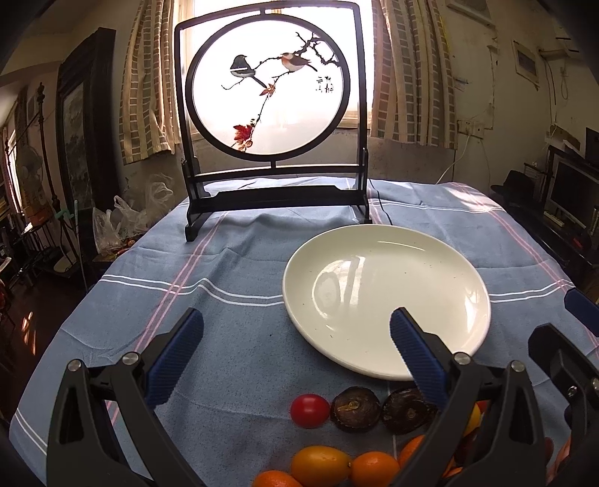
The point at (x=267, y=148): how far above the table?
Measured up from the table, the point at (x=267, y=148) is at 13.4 centimeters.

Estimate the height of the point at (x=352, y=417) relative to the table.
Measured up from the table, the point at (x=352, y=417) is at 1.8 centimeters.

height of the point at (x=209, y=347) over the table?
The point at (x=209, y=347) is 0.0 centimeters above the table.

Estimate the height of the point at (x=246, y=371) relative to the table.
Measured up from the table, the point at (x=246, y=371) is at 0.0 centimeters.

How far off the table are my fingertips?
To bring its tips level with the table, the hand must descend 9.9 centimeters.

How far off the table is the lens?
The lens's height over the table is 20.0 centimeters.

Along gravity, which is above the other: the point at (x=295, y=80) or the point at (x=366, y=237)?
Of the point at (x=295, y=80) and the point at (x=366, y=237), the point at (x=295, y=80) is higher.

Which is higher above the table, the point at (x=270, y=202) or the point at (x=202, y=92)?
The one that's higher is the point at (x=202, y=92).

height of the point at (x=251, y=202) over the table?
The point at (x=251, y=202) is 3.0 centimeters above the table.

